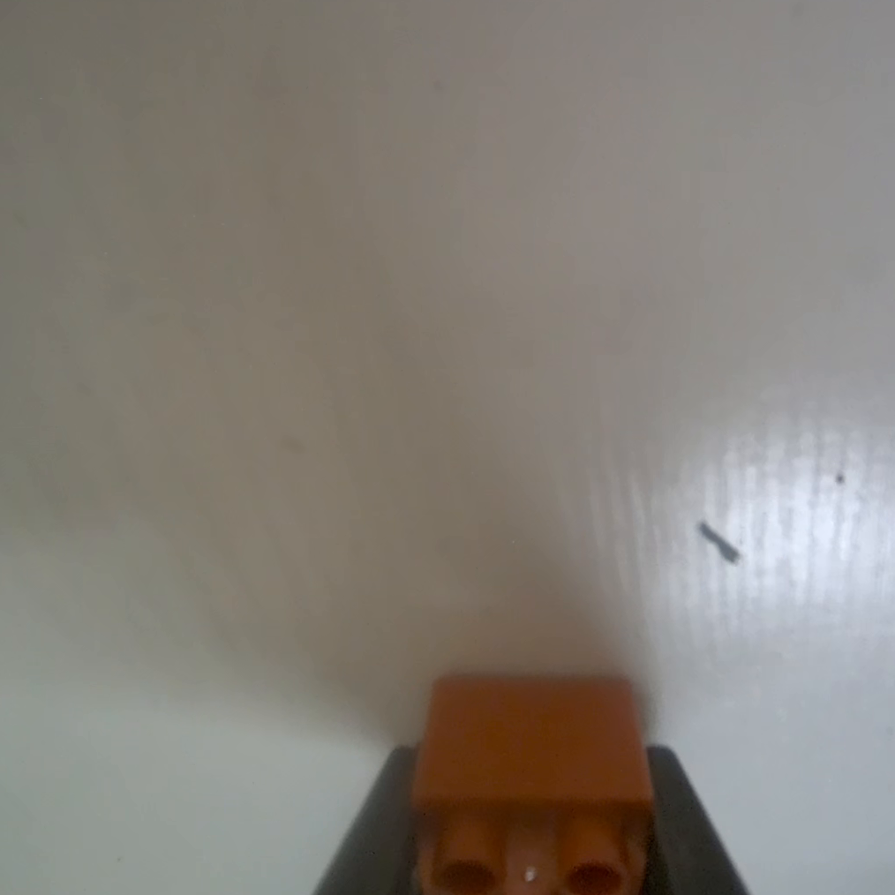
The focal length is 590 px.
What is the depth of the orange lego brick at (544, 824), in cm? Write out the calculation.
Actual size ≈ 3.0 cm
Endpoints: (418, 823), (649, 825)
Apparent size = √((649 − 418)² + (825 − 823)²) = 231 px
Distance = focal length × actual size / apparent size = 590 × 3.0 / 231 = 7.7 cm
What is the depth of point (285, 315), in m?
0.067
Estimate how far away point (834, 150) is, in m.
0.058
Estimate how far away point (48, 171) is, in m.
0.061
